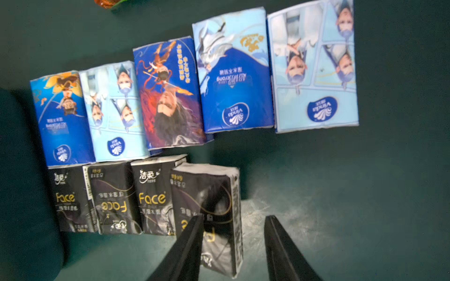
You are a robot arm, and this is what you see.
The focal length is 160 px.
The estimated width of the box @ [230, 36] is 5.0 cm.
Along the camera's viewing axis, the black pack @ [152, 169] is 13.6 cm out.
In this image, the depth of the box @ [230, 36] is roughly 11.0 cm.
